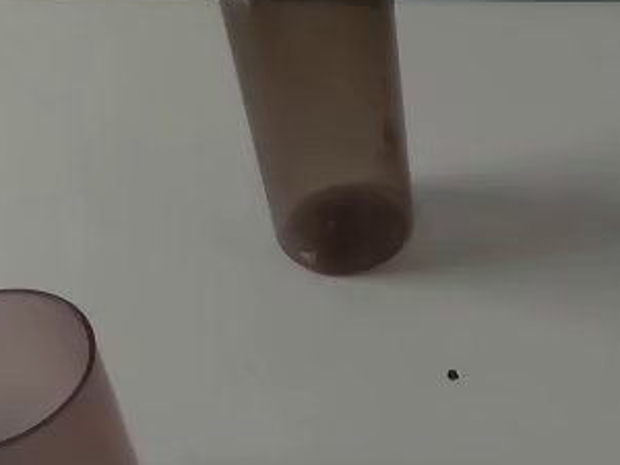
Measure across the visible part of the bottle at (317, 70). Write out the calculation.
Actual size ≈ 6.0 cm
Edges: (238, 78), (397, 63)
Apparent size = √((397 - 238)² + (78 - 63)²) = 160 px
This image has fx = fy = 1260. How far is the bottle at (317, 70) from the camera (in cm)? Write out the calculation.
Distance = focal length · actual size / apparent size = 1260 · 6.0 / 160 = 47.2 cm
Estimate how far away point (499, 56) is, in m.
0.622
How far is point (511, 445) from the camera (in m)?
0.450
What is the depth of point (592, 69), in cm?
60.6
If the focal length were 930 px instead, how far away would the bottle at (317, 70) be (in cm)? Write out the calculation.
Distance = focal length · actual size / apparent size = 930 · 6.0 / 160 = 34.9 cm
